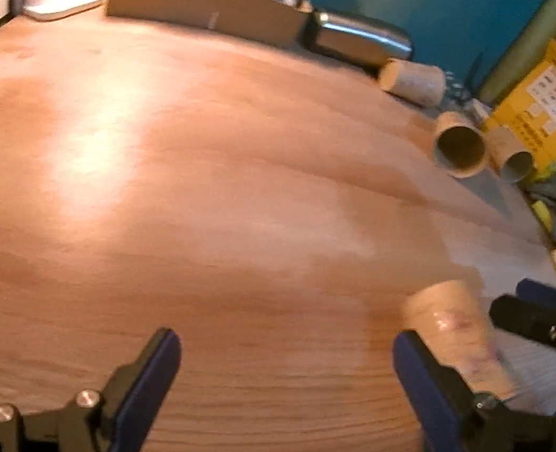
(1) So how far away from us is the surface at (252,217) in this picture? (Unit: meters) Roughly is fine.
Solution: The depth is 0.21 meters.
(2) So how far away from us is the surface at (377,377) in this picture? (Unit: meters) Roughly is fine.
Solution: The depth is 0.18 meters.
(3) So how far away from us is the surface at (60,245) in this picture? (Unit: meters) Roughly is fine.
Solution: The depth is 0.15 meters.
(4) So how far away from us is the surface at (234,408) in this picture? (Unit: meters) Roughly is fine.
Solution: The depth is 0.14 meters.
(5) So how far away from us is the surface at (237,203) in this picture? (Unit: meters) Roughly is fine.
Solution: The depth is 0.22 meters.
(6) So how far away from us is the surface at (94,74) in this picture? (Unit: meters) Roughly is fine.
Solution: The depth is 0.24 meters.
